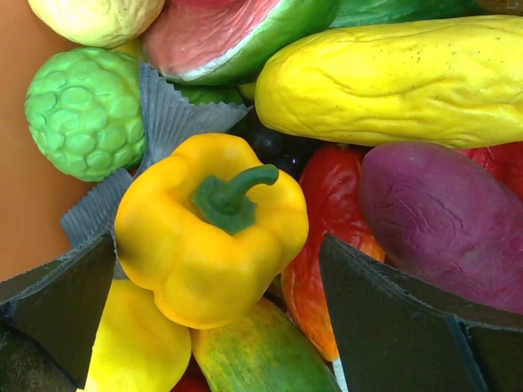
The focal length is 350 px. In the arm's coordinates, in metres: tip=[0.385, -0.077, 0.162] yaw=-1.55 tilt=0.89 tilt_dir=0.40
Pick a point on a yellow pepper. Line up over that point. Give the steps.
Yellow pepper: pixel (194, 246)
Spot straight below the gripper: (217, 240)
Offset right in the image: about 0.001 m
Offset up in the image: about 0.002 m
Image right, in the arm's axes = (cos(yaw), sin(yaw)) = (cos(-1.55), sin(-1.55)) = (0.021, -1.000)
Image up, in the arm's axes = (-sin(yaw), cos(yaw)) = (1.000, 0.021)
Move = offset right * image right + offset up * image up = 0.001 * (0.021, -1.000) + 0.002 * (1.000, 0.021) = (0.002, -0.001) m
Target = tip + move = (0.385, -0.077) + (0.002, -0.001) = (0.387, -0.078) m
Length of the move = sqrt(0.002^2 + (-0.001)^2) = 0.002 m
Lined up already (within 0.02 m)? 0.002 < 0.02, so yes
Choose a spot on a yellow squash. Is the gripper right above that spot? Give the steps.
Yellow squash: pixel (415, 77)
Spot straight below the gripper: (217, 240)
Offset right in the image: about 0.071 m
Offset up in the image: about 0.062 m
Image right, in the arm's axes = (cos(yaw), sin(yaw)) = (cos(-1.55), sin(-1.55)) = (0.021, -1.000)
Image up, in the arm's axes = (-sin(yaw), cos(yaw)) = (1.000, 0.021)
Move = offset right * image right + offset up * image up = 0.071 * (0.021, -1.000) + 0.062 * (1.000, 0.021) = (0.063, -0.070) m
Target = tip + move = (0.385, -0.077) + (0.063, -0.070) = (0.448, -0.147) m
Length of the move = sqrt(0.063^2 + (-0.070)^2) = 0.094 m
Lined up (within 0.02 m)? 0.094 >= 0.02, so no
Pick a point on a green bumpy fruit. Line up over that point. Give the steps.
Green bumpy fruit: pixel (85, 110)
Spot straight below the gripper: (217, 240)
Offset right in the image: about -0.071 m
Offset up in the image: about 0.057 m
Image right, in the arm's axes = (cos(yaw), sin(yaw)) = (cos(-1.55), sin(-1.55)) = (0.021, -1.000)
Image up, in the arm's axes = (-sin(yaw), cos(yaw)) = (1.000, 0.021)
Move = offset right * image right + offset up * image up = -0.071 * (0.021, -1.000) + 0.057 * (1.000, 0.021) = (0.056, 0.072) m
Target = tip + move = (0.385, -0.077) + (0.056, 0.072) = (0.441, -0.005) m
Length of the move = sqrt(0.056^2 + 0.072^2) = 0.091 m
Lined up already (within 0.02 m)? 0.091 >= 0.02, so no
